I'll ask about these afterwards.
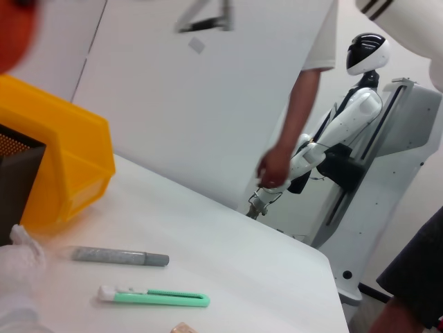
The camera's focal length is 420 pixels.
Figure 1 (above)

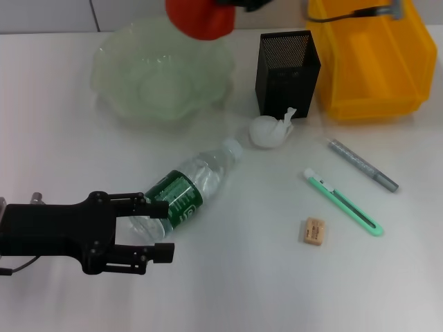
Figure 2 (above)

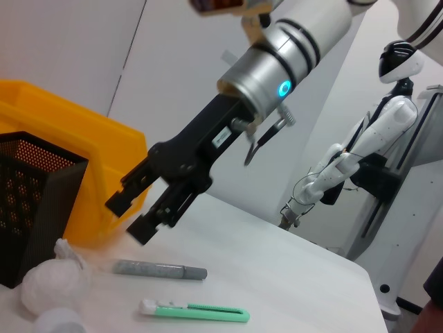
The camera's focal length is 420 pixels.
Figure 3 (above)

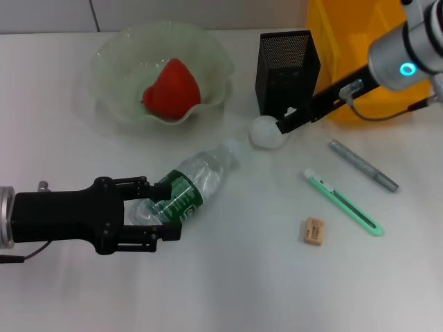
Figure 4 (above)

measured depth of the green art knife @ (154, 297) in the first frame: 42.5 cm
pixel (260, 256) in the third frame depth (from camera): 64.9 cm
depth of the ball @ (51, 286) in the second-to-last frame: 34.3 cm
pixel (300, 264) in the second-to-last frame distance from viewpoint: 68.3 cm
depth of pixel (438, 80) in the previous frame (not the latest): 245.4 cm
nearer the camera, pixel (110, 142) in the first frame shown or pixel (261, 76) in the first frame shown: pixel (110, 142) in the first frame shown
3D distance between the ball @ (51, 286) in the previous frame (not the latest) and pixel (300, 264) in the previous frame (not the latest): 43.8 cm
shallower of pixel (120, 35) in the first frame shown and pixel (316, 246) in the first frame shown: pixel (120, 35) in the first frame shown
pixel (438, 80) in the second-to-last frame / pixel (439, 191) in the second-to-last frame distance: 86.4 cm
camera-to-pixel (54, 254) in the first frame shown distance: 44.1 cm
